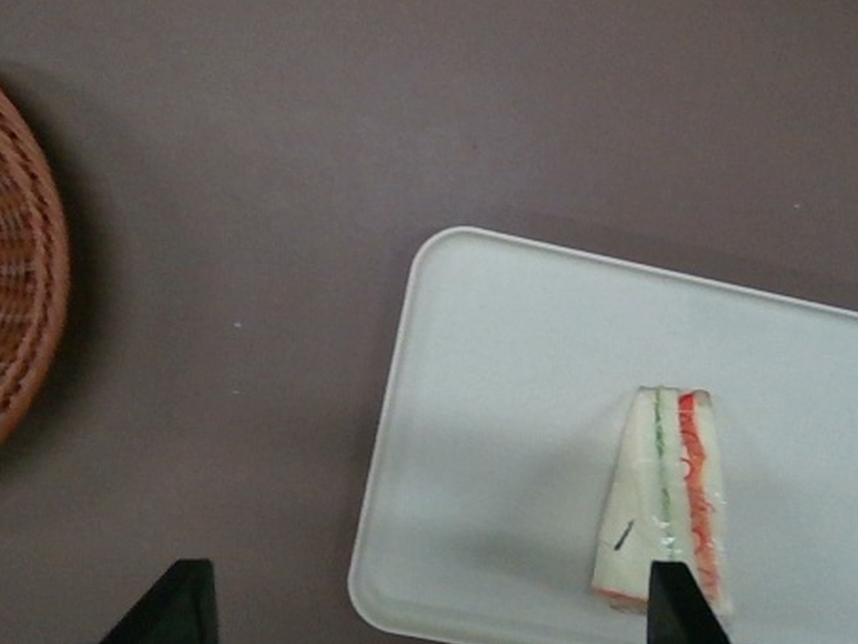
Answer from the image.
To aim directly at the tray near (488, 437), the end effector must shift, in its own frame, down.
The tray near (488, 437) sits 47.7 cm from the camera.
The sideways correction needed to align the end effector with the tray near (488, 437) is 1.1 cm right.
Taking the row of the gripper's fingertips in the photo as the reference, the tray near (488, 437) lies above it.
